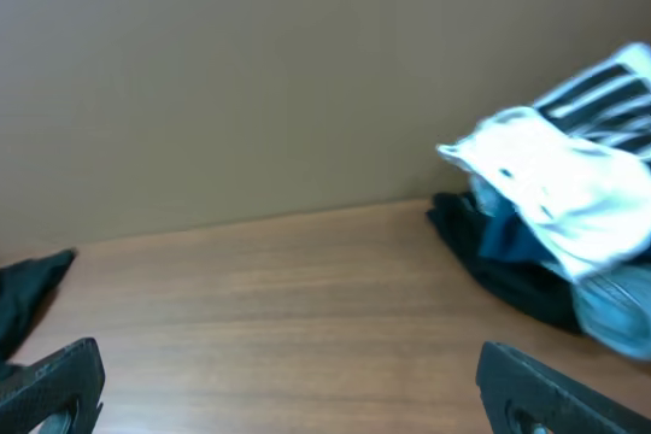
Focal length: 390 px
Input: Which of the two, the black garment at pixel (523, 283) or the fabric at pixel (620, 106), is closer to the fingers of the gripper?
Output: The black garment.
Input: Left or right of the gripper: the cloth at pixel (593, 212)?
Output: Right.
Input: Give the along-axis distance from the fingertip plane to the cloth at pixel (593, 212). [m] A rough figure will do.
Output: 0.20 m.
